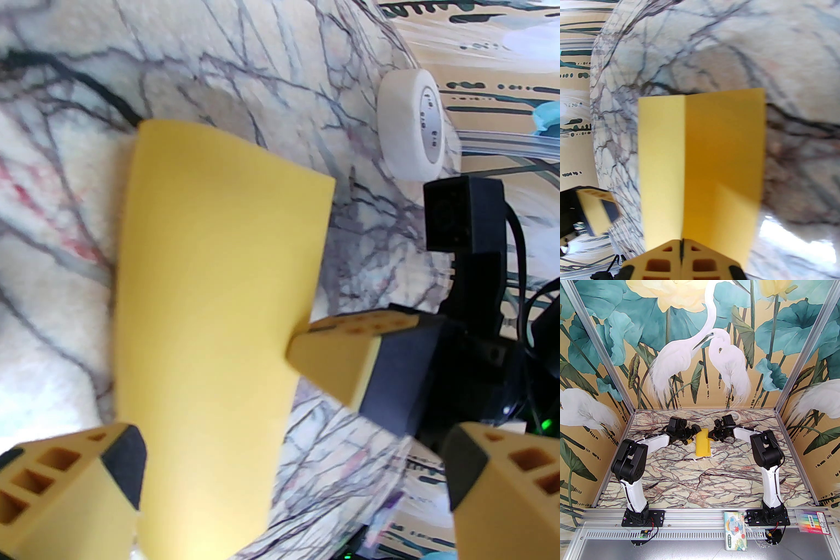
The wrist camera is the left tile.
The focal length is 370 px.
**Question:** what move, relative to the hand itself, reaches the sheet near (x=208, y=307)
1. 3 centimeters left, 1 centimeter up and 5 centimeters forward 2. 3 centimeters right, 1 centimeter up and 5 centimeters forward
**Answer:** 1. 3 centimeters left, 1 centimeter up and 5 centimeters forward

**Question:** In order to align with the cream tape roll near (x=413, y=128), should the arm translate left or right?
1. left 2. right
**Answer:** 2. right

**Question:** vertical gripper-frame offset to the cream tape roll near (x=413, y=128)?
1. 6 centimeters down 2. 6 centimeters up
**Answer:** 2. 6 centimeters up

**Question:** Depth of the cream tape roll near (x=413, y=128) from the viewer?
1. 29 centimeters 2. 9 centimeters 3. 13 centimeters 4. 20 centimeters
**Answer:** 1. 29 centimeters

